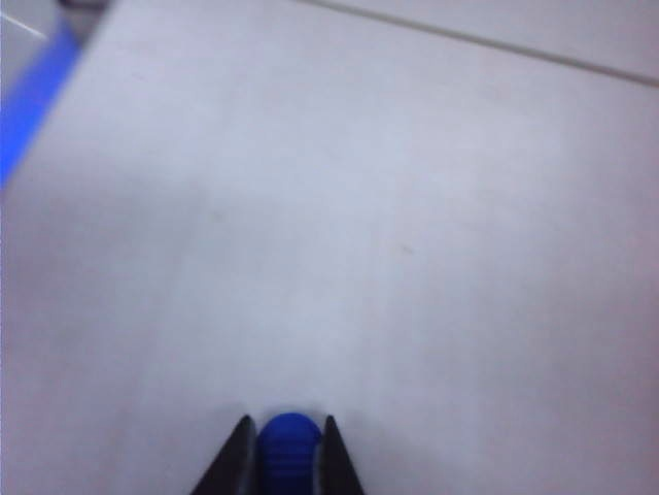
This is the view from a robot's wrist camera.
Along the camera's viewing axis, point (127,272) is twelve centimetres out.
The range from the camera to point (9,283) is eleven centimetres.
From the lens, point (162,272) is about twelve centimetres away.
